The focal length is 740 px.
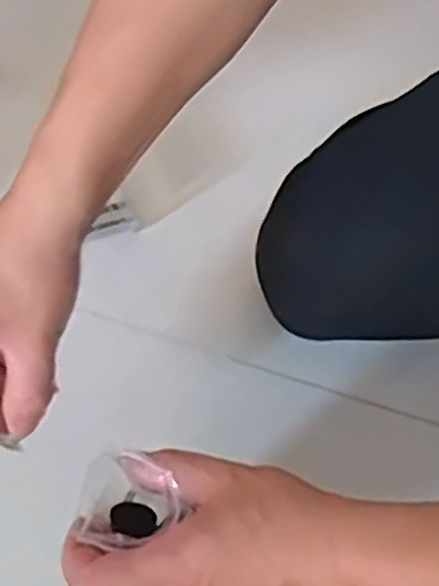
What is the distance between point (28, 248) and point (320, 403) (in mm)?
265

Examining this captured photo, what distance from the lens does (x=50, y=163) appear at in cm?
38.2

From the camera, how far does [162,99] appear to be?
1.285 ft

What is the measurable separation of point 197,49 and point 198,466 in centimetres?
21.2

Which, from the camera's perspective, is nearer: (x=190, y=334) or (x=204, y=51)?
(x=204, y=51)

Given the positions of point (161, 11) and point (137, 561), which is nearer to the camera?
point (137, 561)

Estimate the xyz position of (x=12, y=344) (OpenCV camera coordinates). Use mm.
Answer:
(-108, 27, 387)

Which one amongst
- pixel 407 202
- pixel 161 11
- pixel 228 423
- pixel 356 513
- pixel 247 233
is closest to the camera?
pixel 356 513

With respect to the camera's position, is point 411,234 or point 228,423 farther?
point 228,423

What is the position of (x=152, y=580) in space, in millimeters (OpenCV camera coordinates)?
(-30, 128, 333)

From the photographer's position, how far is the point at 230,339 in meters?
0.58

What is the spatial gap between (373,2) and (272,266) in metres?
0.39

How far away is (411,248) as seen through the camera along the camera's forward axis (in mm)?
472

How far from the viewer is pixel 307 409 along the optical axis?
55.2 centimetres

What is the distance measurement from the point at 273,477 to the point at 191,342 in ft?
0.76

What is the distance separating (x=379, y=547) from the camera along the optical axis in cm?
31.3

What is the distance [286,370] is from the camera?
56.6cm

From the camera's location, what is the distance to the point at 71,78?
0.38 meters

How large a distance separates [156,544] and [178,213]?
1.143 ft

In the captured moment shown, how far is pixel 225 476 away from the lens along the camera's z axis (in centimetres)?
35.9

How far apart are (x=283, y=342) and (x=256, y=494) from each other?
0.786ft

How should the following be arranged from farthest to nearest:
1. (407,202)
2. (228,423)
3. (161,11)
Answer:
(228,423)
(407,202)
(161,11)

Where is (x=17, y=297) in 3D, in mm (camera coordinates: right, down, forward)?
(-105, 2, 385)
